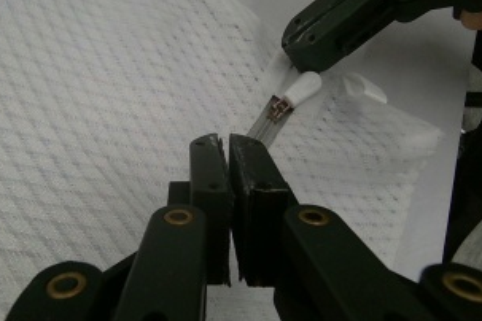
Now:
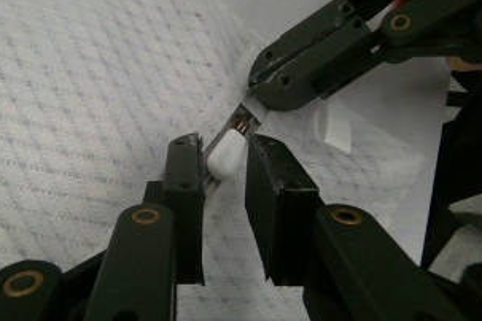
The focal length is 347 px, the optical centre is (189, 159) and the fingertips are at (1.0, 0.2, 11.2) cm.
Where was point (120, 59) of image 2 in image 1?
[178, 65]
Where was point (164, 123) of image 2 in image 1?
[215, 113]
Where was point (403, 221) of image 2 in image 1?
[427, 188]
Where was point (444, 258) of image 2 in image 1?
[473, 238]
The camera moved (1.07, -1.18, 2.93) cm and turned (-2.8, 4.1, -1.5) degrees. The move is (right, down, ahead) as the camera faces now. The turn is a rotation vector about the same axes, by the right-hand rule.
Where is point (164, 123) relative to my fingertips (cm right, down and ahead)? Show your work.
Match in image 1: (215, 113)
Lens distortion: small
Without the rotation = (215, 113) rotated by (2.8, -4.1, 1.5) degrees = (192, 96)
Shift in x = 192 − 164 = 28 px
Pixels from centre = 192 − 189 = 3 px
Depth = (focal length × move right − pixels from centre × move ahead) ÷ shift = (347 × 1.07 − 3 × 2.93) ÷ 28 = (371.29 − 8.79) ÷ 28 = 362.5 ÷ 28 = 12.9 cm
Right of the camera = (x − centre x) × depth ÷ focal length = (164 − 189) × 12.9 ÷ 347 = -0.9 cm
Down from the camera = (y − centre y) × depth ÷ focal length = (123 − 159) × 12.9 ÷ 347 = -1.3 cm
Offset = (right, down, depth) − fingertips = (-0.9, -1.3, 12.9) − (1.0, 0.2, 11.2) = (-1.9, -1.5, 1.7) cm
Between the fingers? no
